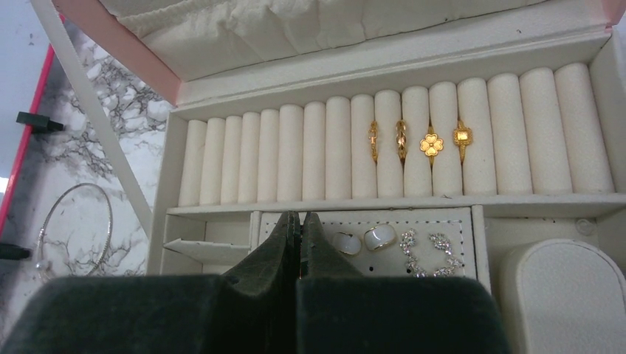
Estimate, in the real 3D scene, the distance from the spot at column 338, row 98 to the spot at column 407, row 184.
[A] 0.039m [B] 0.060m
B

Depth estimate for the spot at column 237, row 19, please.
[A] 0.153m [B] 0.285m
A

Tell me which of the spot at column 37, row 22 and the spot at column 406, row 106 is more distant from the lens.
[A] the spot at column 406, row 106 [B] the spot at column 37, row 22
B

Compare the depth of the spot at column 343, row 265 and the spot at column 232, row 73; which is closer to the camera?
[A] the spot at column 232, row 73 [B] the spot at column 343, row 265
B

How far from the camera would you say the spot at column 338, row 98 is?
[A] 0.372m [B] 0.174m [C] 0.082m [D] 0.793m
B

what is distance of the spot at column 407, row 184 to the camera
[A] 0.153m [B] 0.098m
A

